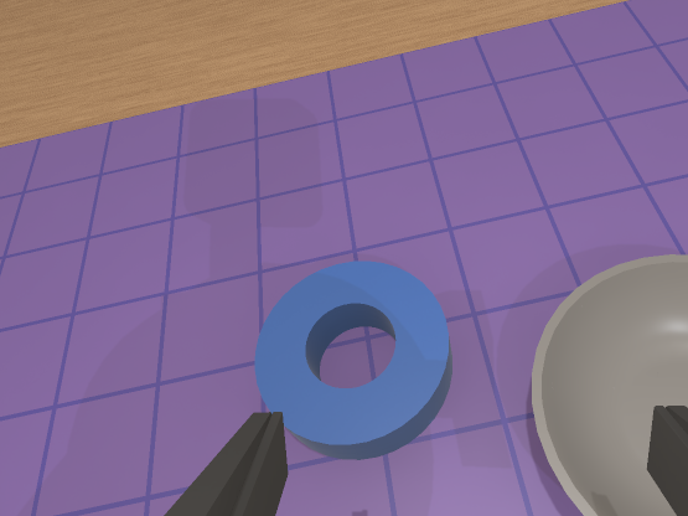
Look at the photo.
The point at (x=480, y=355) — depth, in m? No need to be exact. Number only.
0.20

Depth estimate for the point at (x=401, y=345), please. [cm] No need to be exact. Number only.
19

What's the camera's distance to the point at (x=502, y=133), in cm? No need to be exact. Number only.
26

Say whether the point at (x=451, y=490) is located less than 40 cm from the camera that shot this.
Yes

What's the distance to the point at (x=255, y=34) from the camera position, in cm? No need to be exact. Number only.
183

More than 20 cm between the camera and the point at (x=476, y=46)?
Yes

